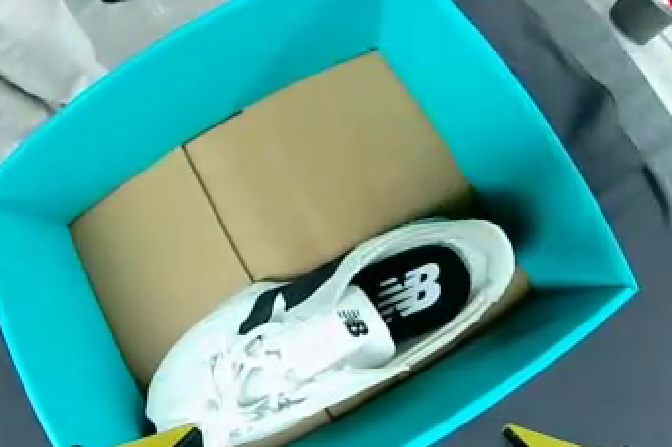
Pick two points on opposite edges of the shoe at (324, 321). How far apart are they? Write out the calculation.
True size: about 8.5 cm
Edge pixels: (302, 276), (359, 392)
Size in pixels = sqrt((359 - 302)^2 + (392 - 276)^2) = 129 px
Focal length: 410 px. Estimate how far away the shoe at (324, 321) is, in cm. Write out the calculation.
Depth = focal length * true size / size in pixels = 410 * 8.5 / 129 = 27.0 cm
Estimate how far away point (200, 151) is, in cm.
34.5
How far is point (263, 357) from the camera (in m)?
0.253
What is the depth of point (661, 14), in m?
0.971
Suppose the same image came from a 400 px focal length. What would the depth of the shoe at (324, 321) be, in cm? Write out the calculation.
Depth = focal length * true size / size in pixels = 400 * 8.5 / 129 = 26.4 cm
